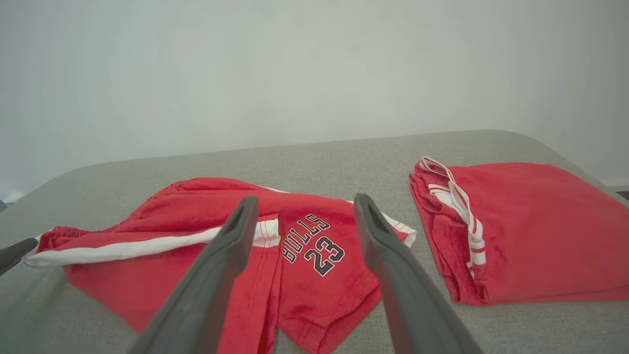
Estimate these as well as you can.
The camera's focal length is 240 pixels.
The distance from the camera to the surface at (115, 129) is 0.684m.
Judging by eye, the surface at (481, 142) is 0.411m from the camera.
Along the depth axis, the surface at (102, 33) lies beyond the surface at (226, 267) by 0.465m.
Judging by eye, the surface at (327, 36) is 0.516m from the camera.
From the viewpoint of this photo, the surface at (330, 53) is 0.535m away.
